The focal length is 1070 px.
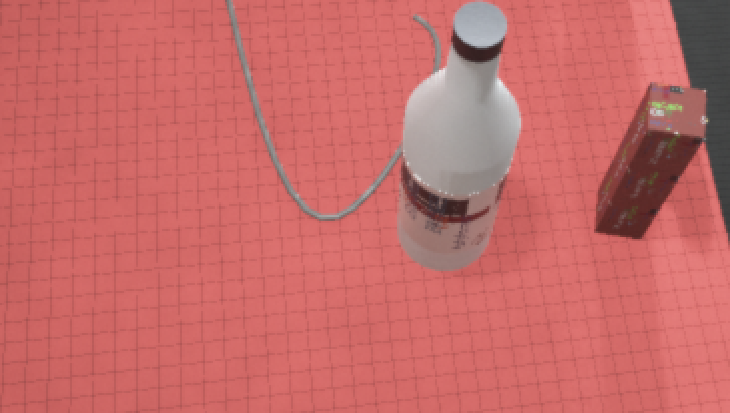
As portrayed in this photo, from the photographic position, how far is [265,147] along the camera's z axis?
34.95 inches

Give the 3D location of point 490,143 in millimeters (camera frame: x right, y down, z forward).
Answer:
(78, -39, 661)

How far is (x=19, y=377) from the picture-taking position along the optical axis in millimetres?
816

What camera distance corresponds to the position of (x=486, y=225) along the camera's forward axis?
783mm

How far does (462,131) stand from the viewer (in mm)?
651

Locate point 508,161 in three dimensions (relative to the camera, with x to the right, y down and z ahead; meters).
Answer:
(0.094, -0.029, 0.692)

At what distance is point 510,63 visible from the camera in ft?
3.02

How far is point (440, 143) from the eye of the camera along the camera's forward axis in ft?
2.18

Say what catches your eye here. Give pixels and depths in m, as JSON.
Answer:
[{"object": "box", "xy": [650, 159], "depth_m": 0.724}]

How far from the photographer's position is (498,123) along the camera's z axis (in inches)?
25.80

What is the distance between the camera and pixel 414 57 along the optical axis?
0.92m
